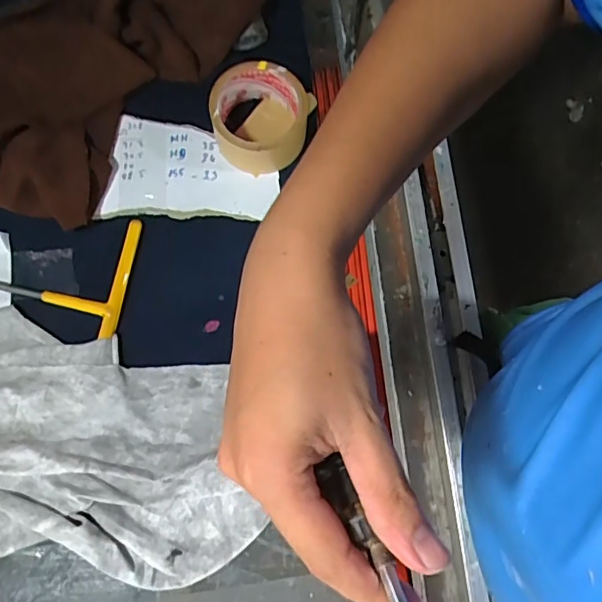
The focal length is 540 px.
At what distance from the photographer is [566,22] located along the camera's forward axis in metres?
0.295

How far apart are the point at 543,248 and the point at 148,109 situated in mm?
1139

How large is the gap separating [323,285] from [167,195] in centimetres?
35.8

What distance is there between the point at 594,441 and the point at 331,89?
0.780 m

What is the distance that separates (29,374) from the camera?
0.484 metres

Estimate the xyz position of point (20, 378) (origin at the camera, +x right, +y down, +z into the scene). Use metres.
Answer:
(-0.253, 0.069, 0.483)

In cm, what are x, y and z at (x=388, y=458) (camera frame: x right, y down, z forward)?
(3.4, 6.2, 20.9)

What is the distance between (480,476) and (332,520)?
183mm

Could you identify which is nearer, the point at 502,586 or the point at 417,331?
the point at 502,586

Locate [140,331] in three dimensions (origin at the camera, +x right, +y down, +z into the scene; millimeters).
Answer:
(-149, 28, 497)

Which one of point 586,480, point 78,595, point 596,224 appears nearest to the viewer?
point 586,480

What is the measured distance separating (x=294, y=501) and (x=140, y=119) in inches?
17.94

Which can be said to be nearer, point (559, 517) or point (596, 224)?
point (559, 517)

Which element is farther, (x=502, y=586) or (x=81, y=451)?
(x=81, y=451)

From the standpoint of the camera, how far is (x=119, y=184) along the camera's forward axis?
53.0cm

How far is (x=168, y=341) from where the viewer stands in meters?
0.499

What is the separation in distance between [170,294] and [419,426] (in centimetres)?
26.5

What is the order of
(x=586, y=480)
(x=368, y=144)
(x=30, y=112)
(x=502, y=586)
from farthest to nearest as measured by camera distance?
(x=30, y=112) → (x=502, y=586) → (x=586, y=480) → (x=368, y=144)

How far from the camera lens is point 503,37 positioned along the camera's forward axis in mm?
275

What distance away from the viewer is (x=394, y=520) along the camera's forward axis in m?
0.204

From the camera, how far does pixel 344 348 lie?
0.213m

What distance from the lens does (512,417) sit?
0.342m

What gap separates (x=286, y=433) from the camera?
202 mm
